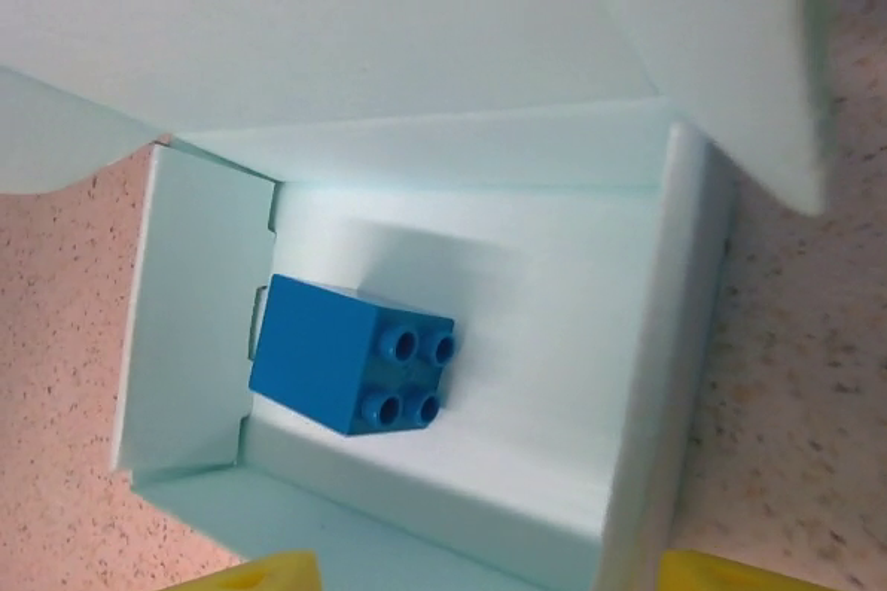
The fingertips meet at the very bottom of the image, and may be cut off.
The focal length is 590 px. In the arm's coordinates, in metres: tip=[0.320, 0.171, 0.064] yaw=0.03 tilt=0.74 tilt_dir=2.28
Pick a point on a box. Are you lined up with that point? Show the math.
Box: at (503, 167)
Spot straight below the gripper: (596, 526)
Error right in the image ≈ -0.013 m
Error up in the image ≈ 0.084 m
Image right, in the arm's axes = (cos(yaw), sin(yaw)) = (cos(0.03), sin(0.03)) = (1.000, 0.030)
Image up, in the arm's axes = (-sin(yaw), cos(yaw)) = (-0.030, 1.000)
Move = error right × image right + error up × image up = -0.013 × (1.000, 0.030) + 0.084 × (-0.030, 1.000) = (-0.016, 0.084) m
New position = tip + move = (0.320, 0.171) + (-0.016, 0.084) = (0.304, 0.255) m
Distance to move = √((-0.016)² + 0.084²) = 0.086 m
Lined up (within 0.02 m)? 0.086 ≥ 0.02, so no
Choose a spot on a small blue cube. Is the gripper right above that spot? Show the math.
Small blue cube: at (351, 361)
Spot straight below the gripper: (596, 526)
Error right in the image ≈ -0.046 m
Error up in the image ≈ 0.039 m
Image right, in the arm's axes = (cos(yaw), sin(yaw)) = (cos(0.03), sin(0.03)) = (1.000, 0.030)
Image up, in the arm's axes = (-sin(yaw), cos(yaw)) = (-0.030, 1.000)
Move = error right × image right + error up × image up = -0.046 × (1.000, 0.030) + 0.039 × (-0.030, 1.000) = (-0.047, 0.038) m
New position = tip + move = (0.320, 0.171) + (-0.047, 0.038) = (0.273, 0.209) m
Distance to move = √((-0.047)² + 0.038²) = 0.060 m
Lined up (within 0.02 m)? 0.060 ≥ 0.02, so no
